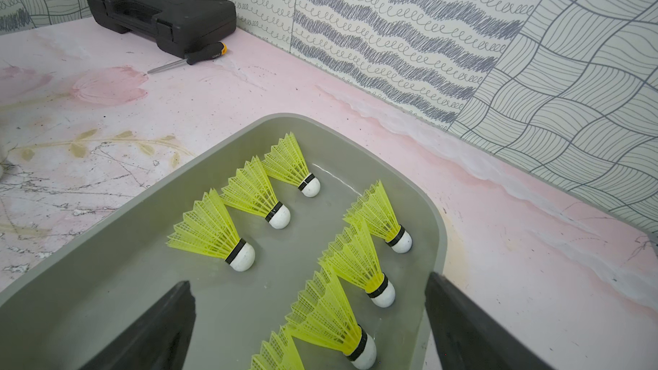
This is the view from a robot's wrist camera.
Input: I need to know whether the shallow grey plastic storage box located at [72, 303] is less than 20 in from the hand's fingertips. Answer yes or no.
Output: yes
